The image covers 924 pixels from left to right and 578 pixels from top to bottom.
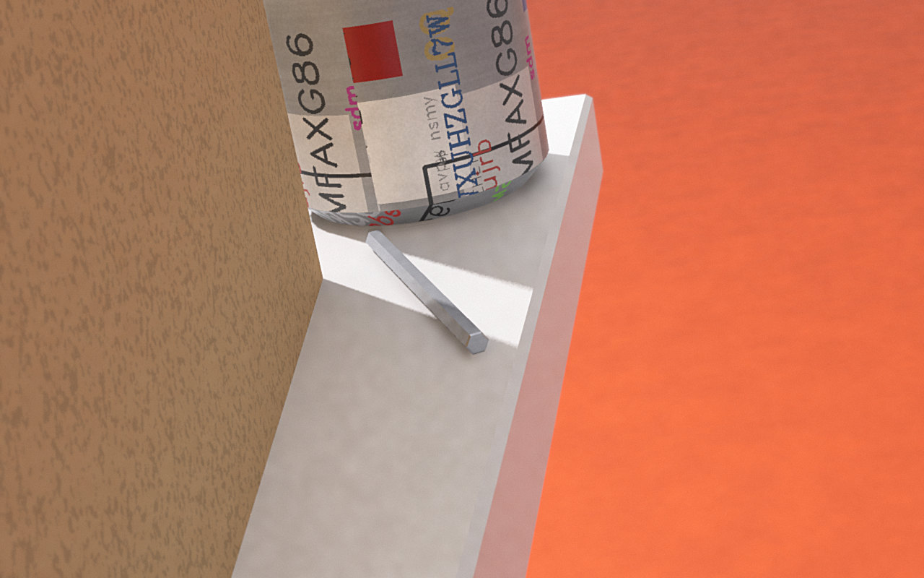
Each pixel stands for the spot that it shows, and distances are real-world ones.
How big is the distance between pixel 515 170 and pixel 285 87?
6.5 cm

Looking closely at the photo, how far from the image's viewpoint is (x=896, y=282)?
1908mm

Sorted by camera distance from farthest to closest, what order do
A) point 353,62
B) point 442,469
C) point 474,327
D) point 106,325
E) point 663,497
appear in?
point 663,497 > point 353,62 > point 474,327 > point 442,469 > point 106,325

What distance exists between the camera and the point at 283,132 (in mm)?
352

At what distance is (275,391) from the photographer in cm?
30.0

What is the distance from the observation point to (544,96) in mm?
3135

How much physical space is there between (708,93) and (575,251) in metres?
2.582

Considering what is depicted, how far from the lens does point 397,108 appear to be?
1.276 ft

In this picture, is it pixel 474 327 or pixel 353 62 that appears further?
pixel 353 62

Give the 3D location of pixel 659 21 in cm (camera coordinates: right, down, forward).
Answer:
(47.8, -64.7, 364.1)

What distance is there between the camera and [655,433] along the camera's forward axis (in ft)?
5.360

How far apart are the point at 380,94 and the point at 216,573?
7.05 inches

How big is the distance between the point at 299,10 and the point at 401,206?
57 mm

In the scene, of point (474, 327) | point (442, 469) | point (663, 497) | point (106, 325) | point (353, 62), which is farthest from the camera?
point (663, 497)

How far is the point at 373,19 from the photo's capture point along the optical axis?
0.381 m

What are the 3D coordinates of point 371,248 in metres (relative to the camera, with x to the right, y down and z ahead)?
(-0.023, -0.010, 0.384)

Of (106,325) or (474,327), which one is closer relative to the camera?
(106,325)

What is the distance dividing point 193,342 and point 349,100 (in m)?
0.158

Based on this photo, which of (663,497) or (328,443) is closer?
(328,443)

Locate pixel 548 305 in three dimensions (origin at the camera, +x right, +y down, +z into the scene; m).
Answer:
(0.020, 0.004, 0.352)

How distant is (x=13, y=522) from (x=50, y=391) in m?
0.021

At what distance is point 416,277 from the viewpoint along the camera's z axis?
0.351 metres

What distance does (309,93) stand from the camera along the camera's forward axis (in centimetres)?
39.5
